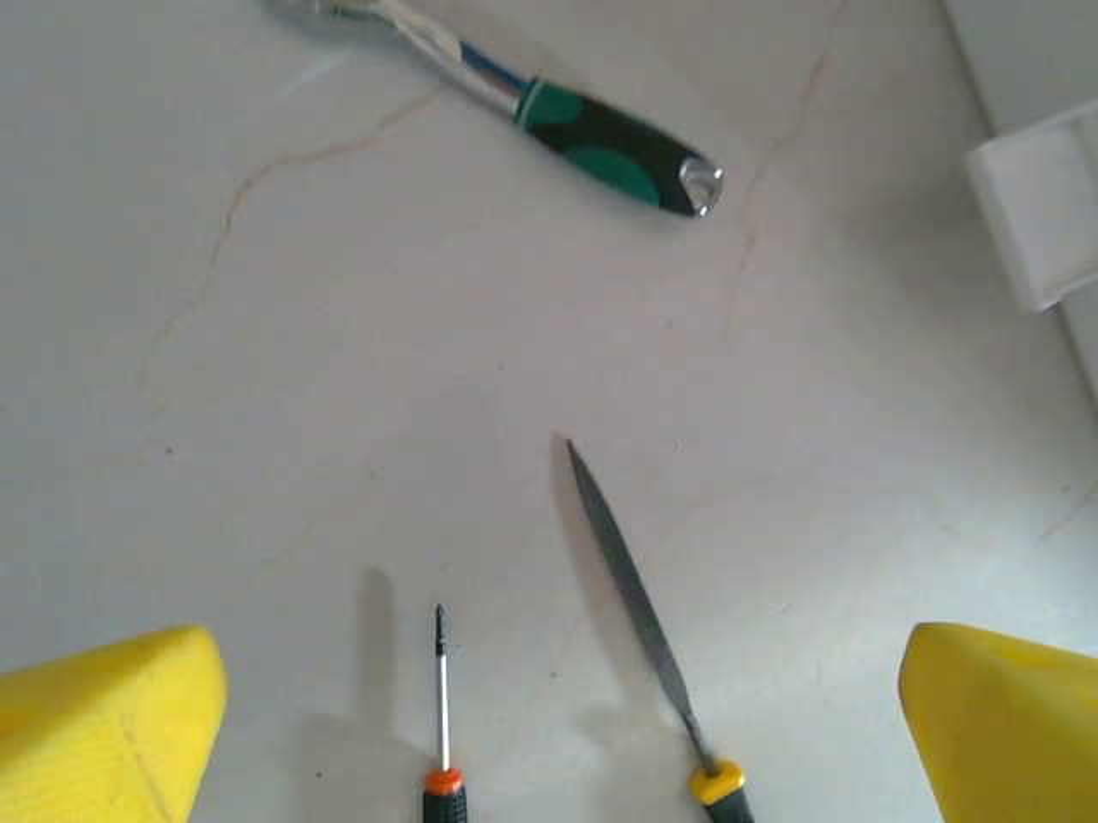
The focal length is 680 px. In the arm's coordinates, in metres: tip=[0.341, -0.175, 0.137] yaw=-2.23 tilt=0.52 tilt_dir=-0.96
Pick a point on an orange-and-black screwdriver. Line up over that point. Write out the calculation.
Orange-and-black screwdriver: pixel (443, 792)
Where the gripper would land: (497, 541)
Offset right in the image ≈ -0.017 m
Offset up in the image ≈ -0.071 m
Image right, in the arm's axes = (cos(yaw), sin(yaw)) = (cos(-2.23), sin(-2.23)) = (-0.612, -0.790)
Image up, in the arm's axes = (-sin(yaw), cos(yaw)) = (0.790, -0.612)
Move = offset right · image right + offset up · image up = -0.017 · (-0.612, -0.790) + (-0.071) · (0.790, -0.612) = (-0.046, 0.057) m
Target = tip + move = (0.341, -0.175) + (-0.046, 0.057) = (0.295, -0.118) m
Distance to move = √((-0.046)² + 0.057²) = 0.073 m
Lined up already (within 0.02 m)? 0.073 ≥ 0.02, so no
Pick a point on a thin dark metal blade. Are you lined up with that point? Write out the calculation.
Thin dark metal blade: pixel (608, 535)
Where the gripper would land: (497, 541)
Offset right in the image ≈ 0.034 m
Offset up in the image ≈ 0.001 m
Image right, in the arm's axes = (cos(yaw), sin(yaw)) = (cos(-2.23), sin(-2.23)) = (-0.612, -0.790)
Image up, in the arm's axes = (-sin(yaw), cos(yaw)) = (0.790, -0.612)
Move = offset right · image right + offset up · image up = 0.034 · (-0.612, -0.790) + 0.001 · (0.790, -0.612) = (-0.020, -0.027) m
Target = tip + move = (0.341, -0.175) + (-0.020, -0.027) = (0.321, -0.202) m
Distance to move = √((-0.020)² + (-0.027)²) = 0.034 m
Lined up (within 0.02 m)? 0.034 ≥ 0.02, so no
